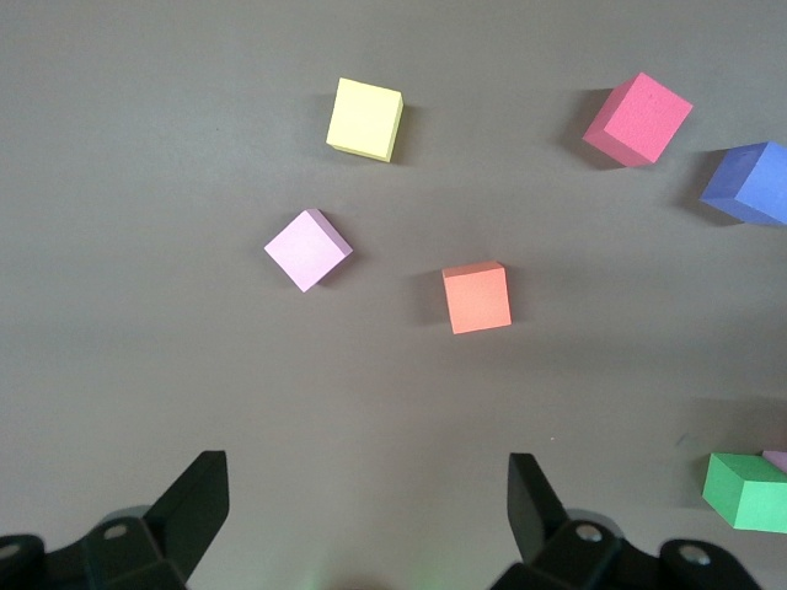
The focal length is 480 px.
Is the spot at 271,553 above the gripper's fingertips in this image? No.
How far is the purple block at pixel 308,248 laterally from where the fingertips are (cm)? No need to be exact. Should be 8 cm to the left.
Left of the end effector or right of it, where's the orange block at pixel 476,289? I'm going with right.
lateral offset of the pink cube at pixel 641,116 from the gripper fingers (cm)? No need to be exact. Best guess: 24 cm to the right.
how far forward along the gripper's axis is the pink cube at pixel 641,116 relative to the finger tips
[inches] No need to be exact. 12 in.
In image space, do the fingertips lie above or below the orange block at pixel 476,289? The fingertips appear below the orange block at pixel 476,289 in the image.
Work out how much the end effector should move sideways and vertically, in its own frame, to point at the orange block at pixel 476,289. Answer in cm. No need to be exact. Move 9 cm to the right and 4 cm up.
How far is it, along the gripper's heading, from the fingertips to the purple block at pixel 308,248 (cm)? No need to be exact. Estimated 33 cm.
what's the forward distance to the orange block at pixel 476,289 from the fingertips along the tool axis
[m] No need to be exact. Close to 0.33 m.
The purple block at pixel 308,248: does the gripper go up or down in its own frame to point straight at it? You'd move up.
